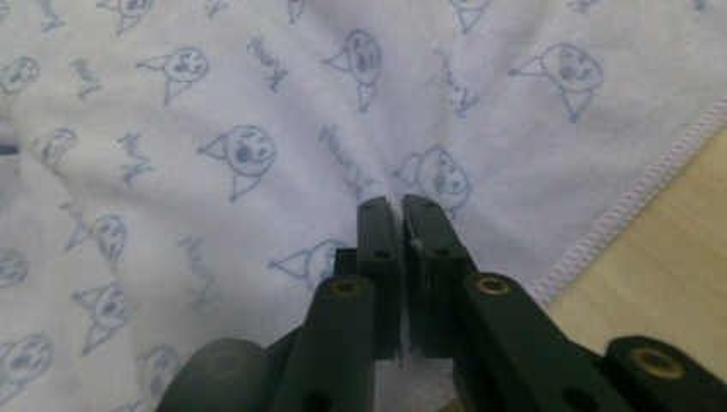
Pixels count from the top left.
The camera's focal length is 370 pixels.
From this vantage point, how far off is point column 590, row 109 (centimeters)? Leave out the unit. 12.3
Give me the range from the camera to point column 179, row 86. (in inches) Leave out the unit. 6.1
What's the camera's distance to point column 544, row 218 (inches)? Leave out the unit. 4.4
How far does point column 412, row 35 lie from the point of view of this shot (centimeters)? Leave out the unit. 15.0
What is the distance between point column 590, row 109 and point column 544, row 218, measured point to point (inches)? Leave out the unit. 1.7
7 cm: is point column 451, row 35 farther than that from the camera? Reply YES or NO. YES
